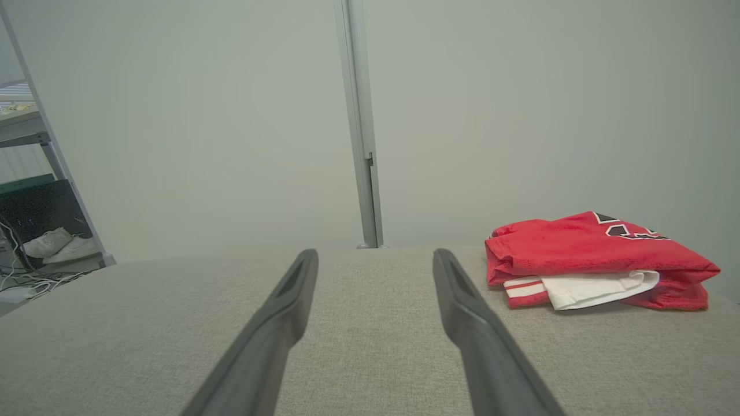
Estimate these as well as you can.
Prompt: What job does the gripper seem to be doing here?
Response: It may be handling or folding clothes, though the gripper isn't holding anything yet.

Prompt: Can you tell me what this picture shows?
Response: Two gripper fingers reach over a grey fabric-like surface with a folded red and white garment on the right, in front of pale panels, with some cables and other items visible at the far left.

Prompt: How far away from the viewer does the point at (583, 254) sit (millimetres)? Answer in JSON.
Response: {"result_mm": 315}

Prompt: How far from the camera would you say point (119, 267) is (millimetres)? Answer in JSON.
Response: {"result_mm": 583}

